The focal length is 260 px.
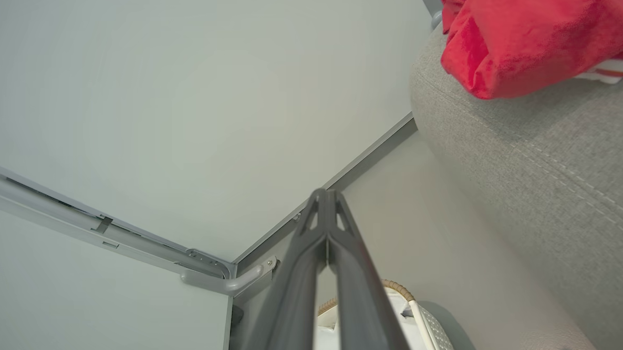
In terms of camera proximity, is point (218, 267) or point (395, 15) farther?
point (218, 267)

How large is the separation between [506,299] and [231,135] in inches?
25.57

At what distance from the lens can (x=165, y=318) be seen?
2.126 ft

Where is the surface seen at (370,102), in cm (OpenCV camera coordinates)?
(15.0, -18.5, 65.5)

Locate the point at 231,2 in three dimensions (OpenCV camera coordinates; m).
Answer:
(-0.156, -0.335, 0.497)

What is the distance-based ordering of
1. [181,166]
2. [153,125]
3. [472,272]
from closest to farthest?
[472,272] → [153,125] → [181,166]

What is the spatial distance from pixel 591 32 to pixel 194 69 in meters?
0.609

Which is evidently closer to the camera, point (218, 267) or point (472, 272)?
point (472, 272)

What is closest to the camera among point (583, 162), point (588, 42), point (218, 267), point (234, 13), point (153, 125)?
point (588, 42)

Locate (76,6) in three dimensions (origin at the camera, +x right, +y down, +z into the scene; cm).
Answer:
(-42.8, -30.8, 45.1)

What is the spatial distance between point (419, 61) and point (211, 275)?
861 millimetres

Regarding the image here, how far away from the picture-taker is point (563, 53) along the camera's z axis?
0.130m

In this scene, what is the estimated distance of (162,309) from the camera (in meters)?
0.656

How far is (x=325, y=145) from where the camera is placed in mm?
711

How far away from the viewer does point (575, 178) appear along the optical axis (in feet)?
0.490

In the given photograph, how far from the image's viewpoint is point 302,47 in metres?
0.561

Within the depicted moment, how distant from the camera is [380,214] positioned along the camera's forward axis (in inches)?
26.43

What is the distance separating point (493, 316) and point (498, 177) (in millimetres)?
316

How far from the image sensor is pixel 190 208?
772 mm

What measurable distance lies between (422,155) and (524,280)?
362mm

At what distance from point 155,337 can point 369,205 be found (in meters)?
0.622

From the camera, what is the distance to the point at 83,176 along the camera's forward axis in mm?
656

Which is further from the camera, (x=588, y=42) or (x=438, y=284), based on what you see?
(x=438, y=284)
